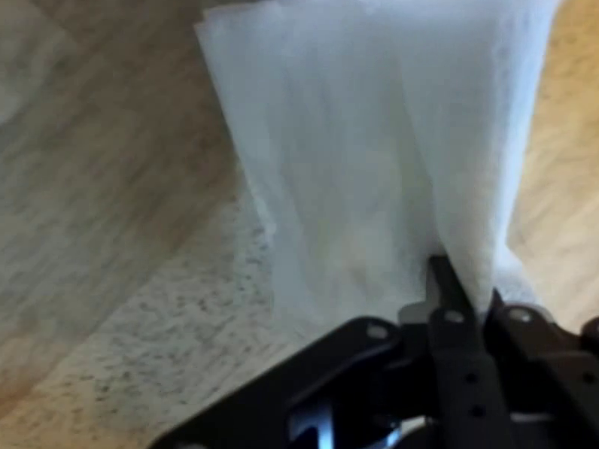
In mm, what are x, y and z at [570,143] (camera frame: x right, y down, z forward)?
(115, -35, 225)

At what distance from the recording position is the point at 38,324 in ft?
0.643

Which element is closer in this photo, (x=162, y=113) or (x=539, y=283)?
(x=162, y=113)

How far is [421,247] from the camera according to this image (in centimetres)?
16.2

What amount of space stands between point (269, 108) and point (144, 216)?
5.5 centimetres

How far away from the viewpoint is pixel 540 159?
0.224 meters

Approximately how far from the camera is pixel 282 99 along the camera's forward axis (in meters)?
0.168

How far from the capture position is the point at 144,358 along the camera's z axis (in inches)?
8.56

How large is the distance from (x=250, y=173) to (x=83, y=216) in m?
0.054

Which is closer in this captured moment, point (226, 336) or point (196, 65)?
point (196, 65)

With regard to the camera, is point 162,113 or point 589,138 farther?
point 589,138

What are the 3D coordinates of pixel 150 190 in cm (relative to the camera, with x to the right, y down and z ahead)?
(-4.7, -1.1, 18.3)

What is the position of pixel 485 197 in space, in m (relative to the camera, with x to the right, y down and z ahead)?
(0.047, -0.007, 0.135)

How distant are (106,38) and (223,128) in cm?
4.2

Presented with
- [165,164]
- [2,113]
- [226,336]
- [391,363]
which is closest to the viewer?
[391,363]

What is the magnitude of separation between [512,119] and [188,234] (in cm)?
11.5

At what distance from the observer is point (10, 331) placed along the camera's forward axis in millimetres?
194

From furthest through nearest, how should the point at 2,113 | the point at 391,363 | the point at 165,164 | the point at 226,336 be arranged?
the point at 226,336 → the point at 165,164 → the point at 2,113 → the point at 391,363

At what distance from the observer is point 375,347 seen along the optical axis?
0.113 m

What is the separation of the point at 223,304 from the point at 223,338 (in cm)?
1.6

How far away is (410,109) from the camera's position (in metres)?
0.145

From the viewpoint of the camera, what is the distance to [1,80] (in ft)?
0.510

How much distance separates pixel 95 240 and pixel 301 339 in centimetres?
8.9
